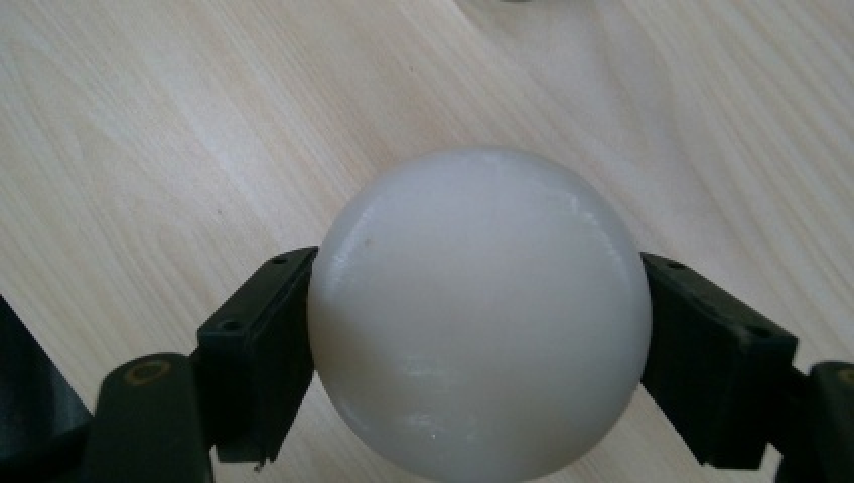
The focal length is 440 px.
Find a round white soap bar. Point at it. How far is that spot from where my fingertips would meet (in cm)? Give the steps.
Where the fingertips would meet: pixel (460, 266), depth: about 11.2 cm
Round white soap bar: pixel (478, 296), depth: about 7.5 cm
Forward = object depth - fingertip depth = 7.5 - 11.2 = -3.7 cm
Right of the fingertips: about 0.0 cm
Down from the fingertips: about 0.3 cm
Distance = sqrt(forward^2 + right^2 + down^2) = sqrt((-3.7)^2 + 0.0^2 + 0.3^2) = 3.7 cm
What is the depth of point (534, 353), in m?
0.08
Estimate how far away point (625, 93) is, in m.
0.16
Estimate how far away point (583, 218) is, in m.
0.08
